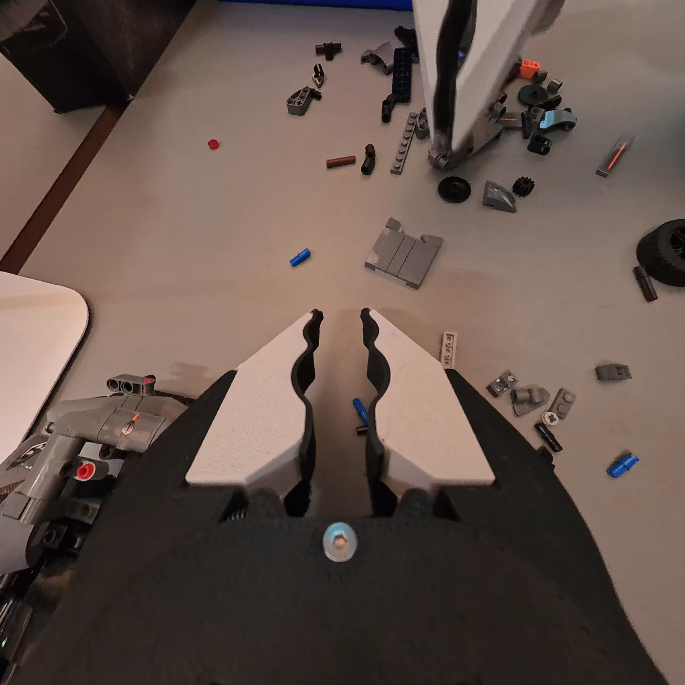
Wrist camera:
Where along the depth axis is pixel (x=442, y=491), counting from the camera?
Depth: 6.2 centimeters.
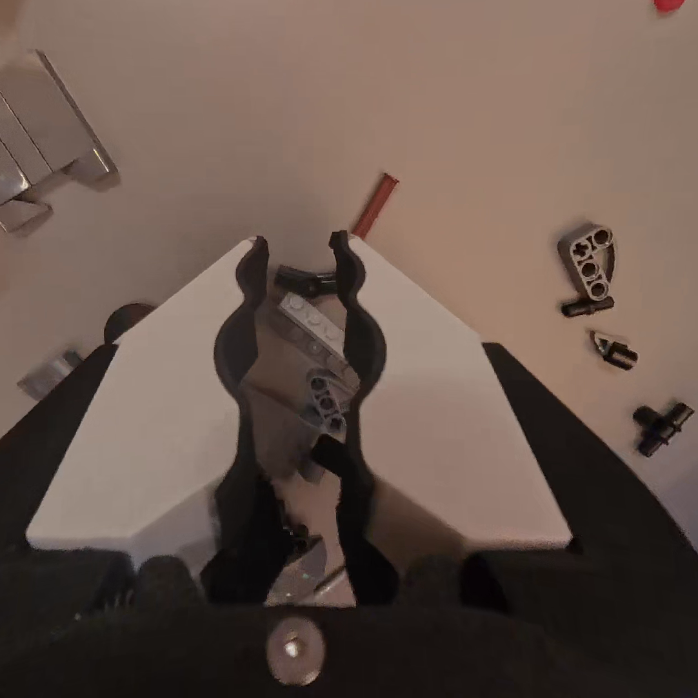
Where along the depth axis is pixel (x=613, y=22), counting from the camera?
Depth: 16.0 centimeters.
